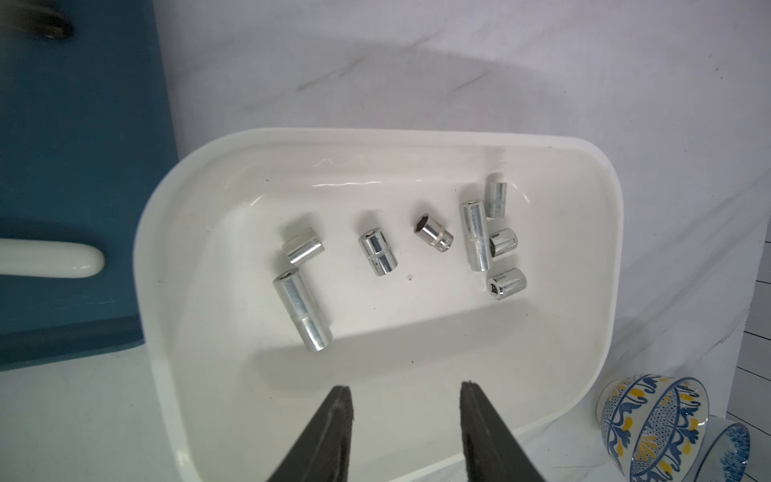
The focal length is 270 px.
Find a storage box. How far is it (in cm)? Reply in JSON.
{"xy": [376, 366], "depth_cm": 19.6}
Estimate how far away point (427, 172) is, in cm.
17.5
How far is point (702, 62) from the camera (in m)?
0.262
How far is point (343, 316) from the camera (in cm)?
18.1
